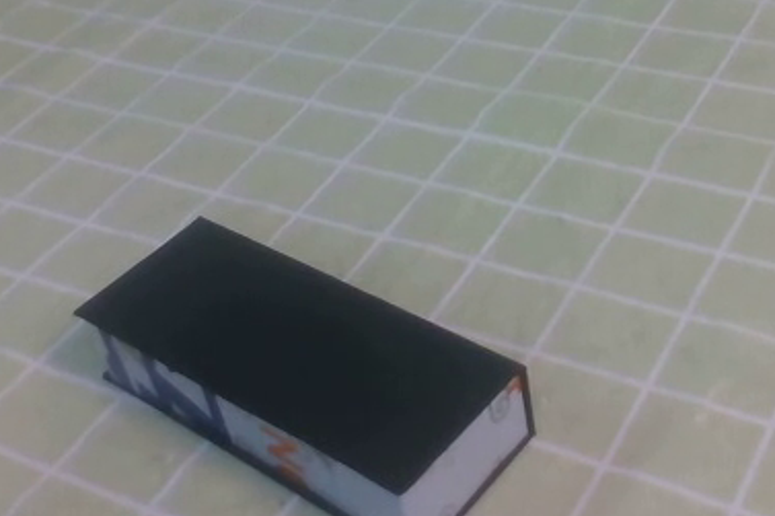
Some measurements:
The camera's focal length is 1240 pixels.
Grasp planning: width of the case @ 307,377? No need to be exact. Use a full sentence.
Answer: For the case @ 307,377, the width is 7 centimeters.
